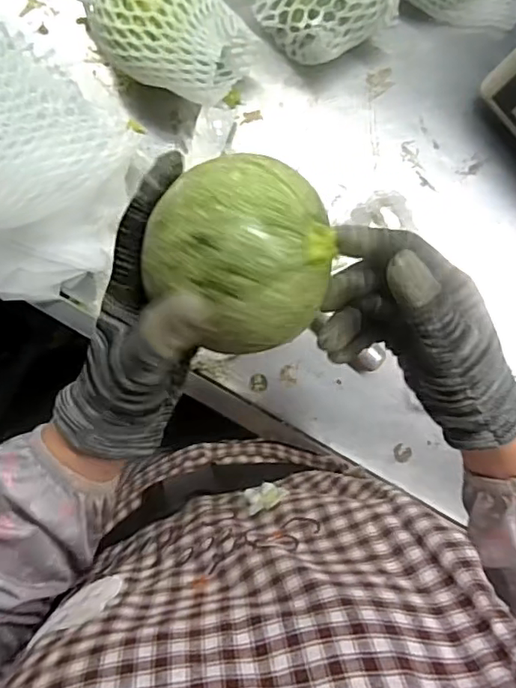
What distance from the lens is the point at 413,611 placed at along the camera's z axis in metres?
0.225

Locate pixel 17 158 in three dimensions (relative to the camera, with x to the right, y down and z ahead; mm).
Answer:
(-180, -140, 433)

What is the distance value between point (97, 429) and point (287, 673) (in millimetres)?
143

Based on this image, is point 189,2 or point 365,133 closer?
point 189,2

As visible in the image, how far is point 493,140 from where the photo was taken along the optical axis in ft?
1.809

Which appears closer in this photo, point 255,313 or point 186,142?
point 255,313

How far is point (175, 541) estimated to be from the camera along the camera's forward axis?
0.330m

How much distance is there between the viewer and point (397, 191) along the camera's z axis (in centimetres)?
54.1

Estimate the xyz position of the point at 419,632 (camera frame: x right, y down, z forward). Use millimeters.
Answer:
(59, 105, 215)

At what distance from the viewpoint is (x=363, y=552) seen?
271 millimetres

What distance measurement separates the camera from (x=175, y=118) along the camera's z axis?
544mm

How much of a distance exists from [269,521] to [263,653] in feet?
0.343

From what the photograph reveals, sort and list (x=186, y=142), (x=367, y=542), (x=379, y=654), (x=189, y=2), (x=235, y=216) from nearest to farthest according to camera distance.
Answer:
(x=379, y=654), (x=235, y=216), (x=367, y=542), (x=189, y=2), (x=186, y=142)

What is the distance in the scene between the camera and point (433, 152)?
54.8 cm

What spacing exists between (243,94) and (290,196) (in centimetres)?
33.6

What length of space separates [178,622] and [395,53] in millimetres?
529

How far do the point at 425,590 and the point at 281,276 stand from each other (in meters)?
0.145

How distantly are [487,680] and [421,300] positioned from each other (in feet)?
0.504

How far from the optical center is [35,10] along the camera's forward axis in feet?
1.788

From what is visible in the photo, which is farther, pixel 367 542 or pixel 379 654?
pixel 367 542

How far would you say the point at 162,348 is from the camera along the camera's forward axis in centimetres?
25.3

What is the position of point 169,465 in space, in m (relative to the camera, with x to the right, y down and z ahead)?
(-0.070, 0.096, 0.473)

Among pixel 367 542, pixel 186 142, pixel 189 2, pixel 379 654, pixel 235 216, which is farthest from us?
pixel 186 142
